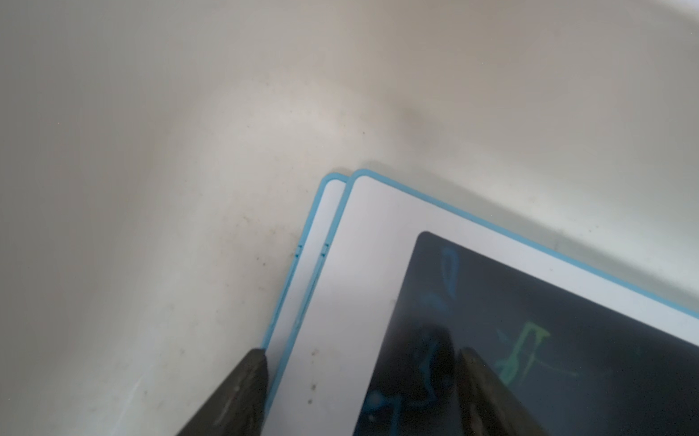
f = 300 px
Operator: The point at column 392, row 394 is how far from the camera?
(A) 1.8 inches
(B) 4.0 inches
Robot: (B) 4.0 inches
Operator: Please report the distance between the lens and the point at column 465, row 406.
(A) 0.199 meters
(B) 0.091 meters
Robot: (B) 0.091 meters
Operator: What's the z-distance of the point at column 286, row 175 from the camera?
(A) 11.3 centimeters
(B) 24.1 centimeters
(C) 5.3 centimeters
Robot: (A) 11.3 centimeters
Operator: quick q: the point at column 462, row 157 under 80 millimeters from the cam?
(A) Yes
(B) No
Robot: (B) No
